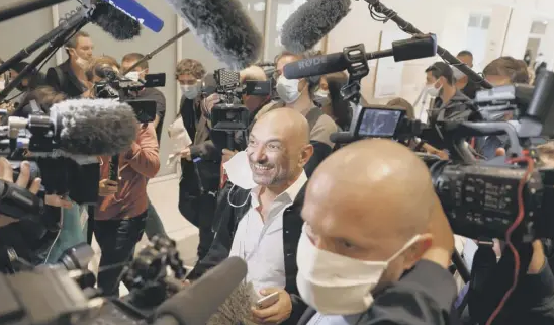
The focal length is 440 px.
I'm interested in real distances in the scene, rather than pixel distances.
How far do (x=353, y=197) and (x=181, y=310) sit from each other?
0.35 metres

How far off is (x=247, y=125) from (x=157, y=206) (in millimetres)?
2300

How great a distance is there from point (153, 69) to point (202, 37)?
364 centimetres

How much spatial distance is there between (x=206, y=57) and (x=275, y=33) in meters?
1.01

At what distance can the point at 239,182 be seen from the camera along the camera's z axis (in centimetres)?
155

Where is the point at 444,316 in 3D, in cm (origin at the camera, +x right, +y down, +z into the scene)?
(26, 24, 69)

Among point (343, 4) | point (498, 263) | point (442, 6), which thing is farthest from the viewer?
point (442, 6)

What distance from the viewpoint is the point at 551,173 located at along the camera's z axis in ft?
2.43

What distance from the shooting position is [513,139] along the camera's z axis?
78 centimetres

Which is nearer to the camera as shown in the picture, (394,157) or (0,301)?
(0,301)

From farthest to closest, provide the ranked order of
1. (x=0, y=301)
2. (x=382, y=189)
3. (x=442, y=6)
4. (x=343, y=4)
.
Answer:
(x=442, y=6), (x=343, y=4), (x=382, y=189), (x=0, y=301)

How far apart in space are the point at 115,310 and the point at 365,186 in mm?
395

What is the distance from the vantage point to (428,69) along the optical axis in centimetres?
367

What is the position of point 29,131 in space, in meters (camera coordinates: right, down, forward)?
(-0.42, -0.05, 0.75)

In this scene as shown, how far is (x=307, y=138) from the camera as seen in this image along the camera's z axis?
1.48 metres

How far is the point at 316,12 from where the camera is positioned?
127 centimetres

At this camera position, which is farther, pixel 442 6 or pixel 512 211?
pixel 442 6

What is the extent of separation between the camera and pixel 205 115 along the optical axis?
8.03 feet

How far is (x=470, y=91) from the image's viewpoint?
139 inches

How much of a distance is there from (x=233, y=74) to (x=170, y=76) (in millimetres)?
2620

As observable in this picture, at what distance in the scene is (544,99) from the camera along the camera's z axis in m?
0.75

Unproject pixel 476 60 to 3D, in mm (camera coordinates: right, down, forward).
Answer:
(3524, -1801, 7859)

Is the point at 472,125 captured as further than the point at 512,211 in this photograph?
Yes
